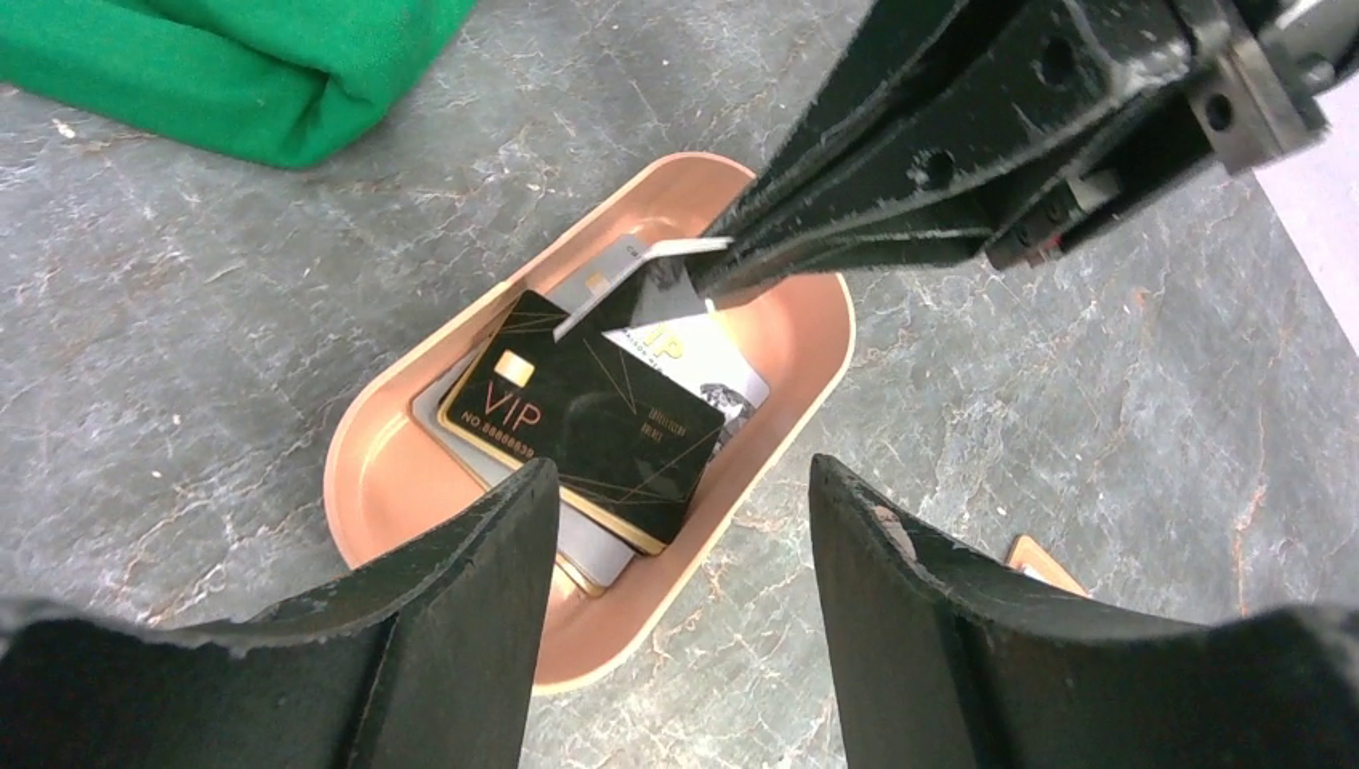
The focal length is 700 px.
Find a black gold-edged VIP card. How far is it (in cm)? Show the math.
Location: (568, 401)
Opposite edges: (482, 354), (694, 489)
Size in the image = √((694 − 482)² + (489 − 354)²) = 251 px
True size ≈ 8.4 cm
Depth = focal length × true size / size in the image = 700 × 8.4 / 251 = 23.4 cm
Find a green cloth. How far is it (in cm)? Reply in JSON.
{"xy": [262, 79], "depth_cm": 20.8}
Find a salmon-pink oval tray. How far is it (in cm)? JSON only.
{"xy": [398, 487], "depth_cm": 21.1}
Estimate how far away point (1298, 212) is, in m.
0.585
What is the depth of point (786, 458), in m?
0.284
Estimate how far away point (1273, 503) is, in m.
0.447
